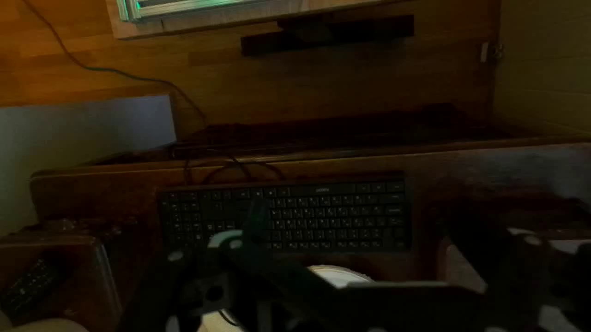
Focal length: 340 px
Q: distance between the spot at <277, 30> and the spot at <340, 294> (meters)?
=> 1.45m.
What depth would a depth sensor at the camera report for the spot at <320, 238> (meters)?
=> 0.57m.
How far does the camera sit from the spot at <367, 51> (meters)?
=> 1.36m.
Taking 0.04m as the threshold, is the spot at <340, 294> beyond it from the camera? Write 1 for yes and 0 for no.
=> 1
